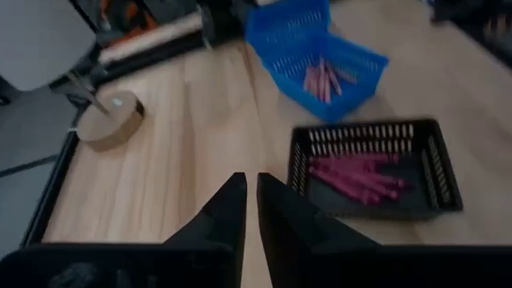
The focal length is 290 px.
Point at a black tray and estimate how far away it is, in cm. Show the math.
Position in the image: (410, 138)
Edges: (371, 122), (376, 217)
Span in the image = sqrt((376 - 371)**2 + (217 - 122)**2) = 95 px
Actual span ~ 11.0 cm
Depth = focal length * actual span / span in the image = 290 * 11.0 / 95 = 33.6 cm
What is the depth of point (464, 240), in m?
0.277
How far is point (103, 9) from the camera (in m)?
2.182
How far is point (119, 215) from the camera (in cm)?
44.7
